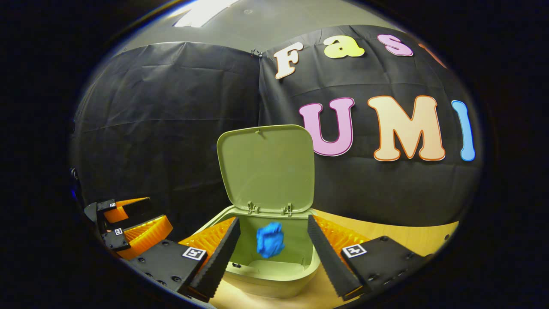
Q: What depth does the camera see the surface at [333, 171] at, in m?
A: ~0.623 m
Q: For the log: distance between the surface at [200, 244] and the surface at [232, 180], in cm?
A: ~20.7 cm
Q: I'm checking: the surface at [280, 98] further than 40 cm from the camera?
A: yes
